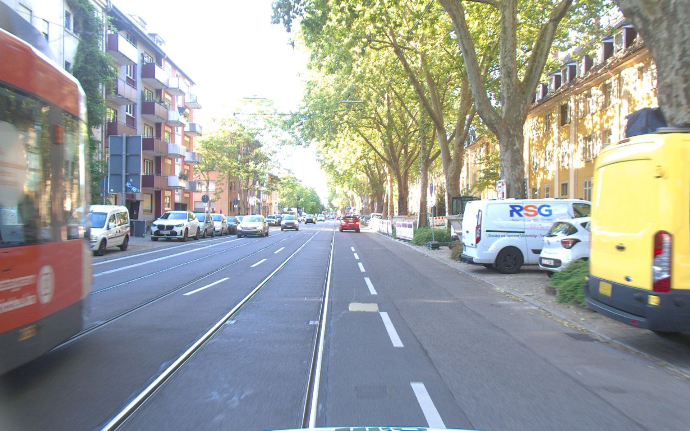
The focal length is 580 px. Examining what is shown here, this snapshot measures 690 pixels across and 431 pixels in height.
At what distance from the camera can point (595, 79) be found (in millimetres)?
38260

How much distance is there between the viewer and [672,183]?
622 cm

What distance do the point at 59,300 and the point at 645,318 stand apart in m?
6.08

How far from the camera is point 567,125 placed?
4344 cm

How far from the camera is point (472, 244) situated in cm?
1610

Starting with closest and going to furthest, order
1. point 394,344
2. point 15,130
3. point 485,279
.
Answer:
point 15,130, point 394,344, point 485,279

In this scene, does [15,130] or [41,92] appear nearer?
[15,130]

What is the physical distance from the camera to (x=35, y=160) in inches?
204

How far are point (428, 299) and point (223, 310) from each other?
3.78 metres

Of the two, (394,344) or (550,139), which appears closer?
(394,344)

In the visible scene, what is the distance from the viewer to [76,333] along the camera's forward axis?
23.6 ft

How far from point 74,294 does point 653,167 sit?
638 cm

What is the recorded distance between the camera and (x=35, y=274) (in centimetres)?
507

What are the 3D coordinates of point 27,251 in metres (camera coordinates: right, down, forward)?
(-2.77, 0.32, 4.98)

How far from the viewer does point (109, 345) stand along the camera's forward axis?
658 centimetres

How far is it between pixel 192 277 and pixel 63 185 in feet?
26.4

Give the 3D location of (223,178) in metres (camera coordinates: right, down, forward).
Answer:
(-17.39, -4.37, 79.36)

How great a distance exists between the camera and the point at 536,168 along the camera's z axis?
50.5m

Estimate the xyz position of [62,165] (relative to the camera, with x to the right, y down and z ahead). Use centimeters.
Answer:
(-285, -44, 574)

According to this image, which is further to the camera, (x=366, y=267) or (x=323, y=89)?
(x=323, y=89)

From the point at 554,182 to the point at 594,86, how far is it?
935cm

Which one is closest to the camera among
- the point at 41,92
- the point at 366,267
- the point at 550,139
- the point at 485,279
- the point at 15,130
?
the point at 15,130

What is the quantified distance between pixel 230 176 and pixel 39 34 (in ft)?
223
